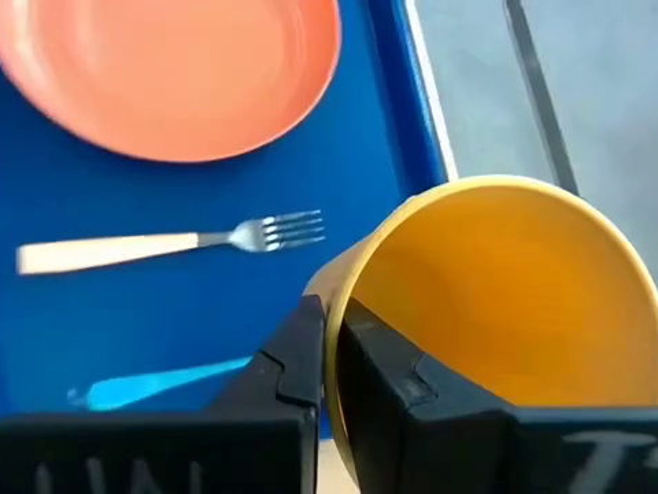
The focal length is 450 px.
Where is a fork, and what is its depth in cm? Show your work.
Position in the image: (289, 231)
Edge pixels: (18, 263), (322, 227)
Apparent span = sqrt((322 - 18)**2 + (263 - 227)**2) = 306 px
Real span ~ 21.2 cm
Distance = focal length * real span / apparent span = 450 * 21.2 / 306 = 31.2 cm
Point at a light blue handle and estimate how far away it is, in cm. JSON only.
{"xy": [119, 391], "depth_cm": 28.8}
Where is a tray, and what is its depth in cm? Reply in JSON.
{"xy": [52, 334], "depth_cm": 28.7}
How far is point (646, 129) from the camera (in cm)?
160.0
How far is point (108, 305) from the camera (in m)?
0.299
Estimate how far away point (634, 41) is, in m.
1.684
